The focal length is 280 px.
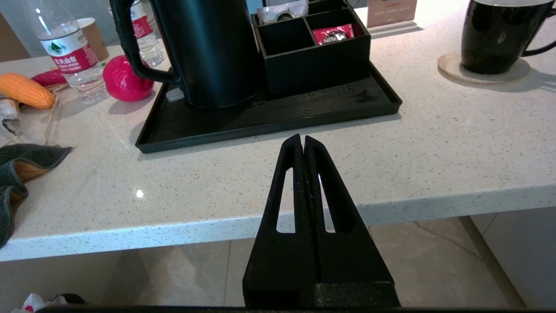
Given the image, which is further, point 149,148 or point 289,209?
point 149,148

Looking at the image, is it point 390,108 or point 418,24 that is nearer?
point 390,108

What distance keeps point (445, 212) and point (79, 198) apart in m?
0.42

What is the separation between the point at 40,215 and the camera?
1.095 feet

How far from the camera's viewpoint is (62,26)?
448 mm

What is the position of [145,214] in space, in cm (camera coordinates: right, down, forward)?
(-14.8, 6.3, 31.2)

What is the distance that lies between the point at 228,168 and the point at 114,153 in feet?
0.61

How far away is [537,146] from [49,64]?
1031 millimetres

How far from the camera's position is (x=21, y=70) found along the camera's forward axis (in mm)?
753

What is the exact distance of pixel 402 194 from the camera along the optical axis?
0.28 m

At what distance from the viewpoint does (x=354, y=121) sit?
381 millimetres

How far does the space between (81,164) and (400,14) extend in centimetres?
63.5

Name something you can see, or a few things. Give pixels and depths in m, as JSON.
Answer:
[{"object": "cup", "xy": [493, 37], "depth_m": 0.376}, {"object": "kettle", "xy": [217, 52], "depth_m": 0.388}]

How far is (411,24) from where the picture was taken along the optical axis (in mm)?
585

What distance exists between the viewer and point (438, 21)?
0.57 metres

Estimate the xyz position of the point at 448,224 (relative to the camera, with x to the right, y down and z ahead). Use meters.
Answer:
(0.651, 0.258, 1.071)

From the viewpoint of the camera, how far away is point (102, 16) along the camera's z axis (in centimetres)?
80.8
